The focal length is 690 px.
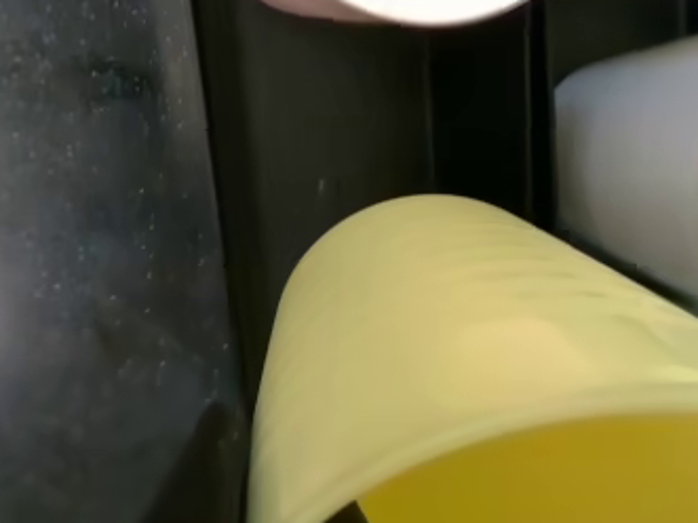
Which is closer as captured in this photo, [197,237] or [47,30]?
[47,30]

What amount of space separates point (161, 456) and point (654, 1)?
0.705 feet

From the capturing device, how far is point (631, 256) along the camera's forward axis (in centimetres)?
19.2

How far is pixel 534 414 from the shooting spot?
0.229 feet

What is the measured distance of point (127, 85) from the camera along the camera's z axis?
0.194 metres

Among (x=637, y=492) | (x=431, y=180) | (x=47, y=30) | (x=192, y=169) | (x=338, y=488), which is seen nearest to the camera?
(x=338, y=488)

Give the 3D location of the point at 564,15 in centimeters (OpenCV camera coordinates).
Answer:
(6.4, -7.5, 22.1)

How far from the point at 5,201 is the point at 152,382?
0.075 metres

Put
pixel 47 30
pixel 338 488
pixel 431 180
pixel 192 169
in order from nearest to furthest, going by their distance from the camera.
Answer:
pixel 338 488 < pixel 47 30 < pixel 192 169 < pixel 431 180

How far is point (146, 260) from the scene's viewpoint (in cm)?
20.8

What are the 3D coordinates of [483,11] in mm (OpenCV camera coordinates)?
(24, -46, 130)

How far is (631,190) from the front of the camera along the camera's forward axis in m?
0.182

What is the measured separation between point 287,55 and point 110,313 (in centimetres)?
9.8

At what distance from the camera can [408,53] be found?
0.733ft

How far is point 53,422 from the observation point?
208 mm

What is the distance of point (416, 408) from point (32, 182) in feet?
0.520

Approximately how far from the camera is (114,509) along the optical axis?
22.2 cm

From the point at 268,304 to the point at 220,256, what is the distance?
0.076ft

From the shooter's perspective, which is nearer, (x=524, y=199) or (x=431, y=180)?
(x=524, y=199)

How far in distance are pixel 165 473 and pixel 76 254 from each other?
3.22 inches

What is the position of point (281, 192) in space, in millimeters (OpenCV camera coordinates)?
(-22, -22, 220)

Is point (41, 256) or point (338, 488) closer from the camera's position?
point (338, 488)

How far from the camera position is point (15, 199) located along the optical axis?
189 millimetres
